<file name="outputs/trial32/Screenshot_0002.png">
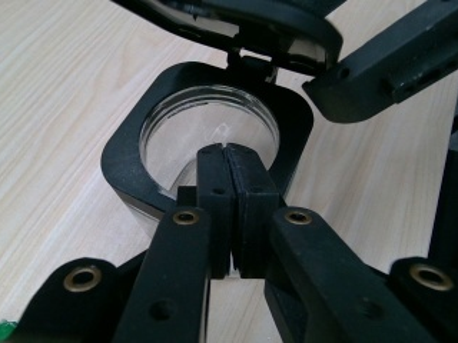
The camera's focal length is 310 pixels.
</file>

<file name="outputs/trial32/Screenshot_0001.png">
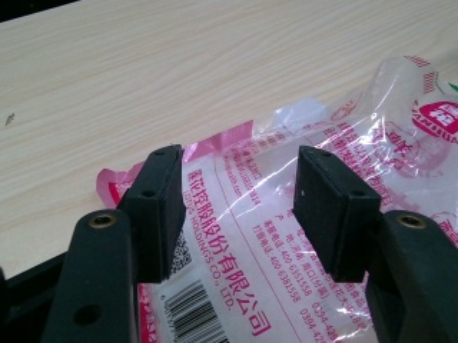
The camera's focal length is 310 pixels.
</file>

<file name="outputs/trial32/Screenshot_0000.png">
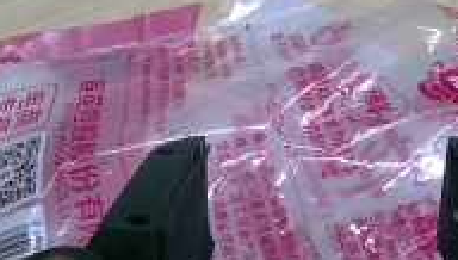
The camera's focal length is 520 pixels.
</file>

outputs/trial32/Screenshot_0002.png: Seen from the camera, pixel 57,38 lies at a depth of 11.3 inches.
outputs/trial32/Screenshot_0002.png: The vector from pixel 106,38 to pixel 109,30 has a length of 0.5 inches.
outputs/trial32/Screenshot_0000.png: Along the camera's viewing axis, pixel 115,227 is 2.9 inches out.
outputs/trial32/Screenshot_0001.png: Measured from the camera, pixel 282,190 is 5.3 inches away.
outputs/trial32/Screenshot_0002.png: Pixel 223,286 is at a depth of 6.9 inches.
